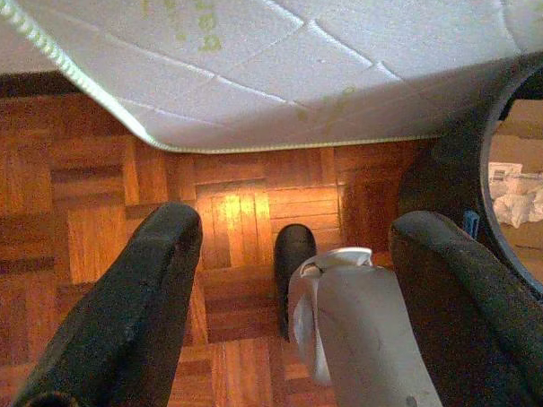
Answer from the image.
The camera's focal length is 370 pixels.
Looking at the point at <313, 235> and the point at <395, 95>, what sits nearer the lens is the point at <395, 95>.
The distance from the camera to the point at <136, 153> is 24.5 inches.
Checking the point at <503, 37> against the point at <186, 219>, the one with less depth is the point at <186, 219>.
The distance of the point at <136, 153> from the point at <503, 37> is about 20.9 inches.
